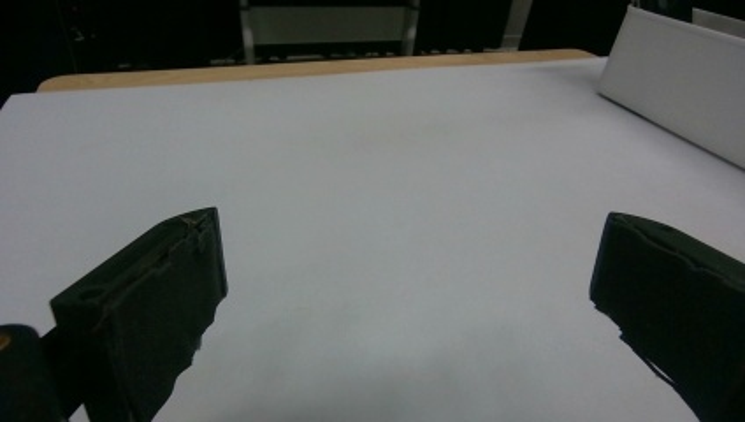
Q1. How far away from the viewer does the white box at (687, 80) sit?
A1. About 14.4 in.

